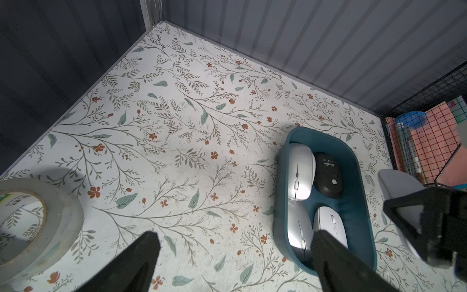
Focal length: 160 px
Determine whether the white mouse at x=302, y=161 is narrower than 3 cm. Write 1 for yes and 0 for no.
0
Now determine: the silver mouse at x=299, y=222 or the tape roll, which is farther from the camera? Tell me briefly.
The silver mouse is the farther one.
What's the span of the white mouse at x=302, y=161 along its longest direction (cm)? Tell me briefly.
Maybe 10.4 cm.
Tell me how far it is between the white mouse at x=302, y=161 and the silver mouse at x=299, y=222. (Unit: cm) Tell me briefly.
Around 10.4 cm, point to point.
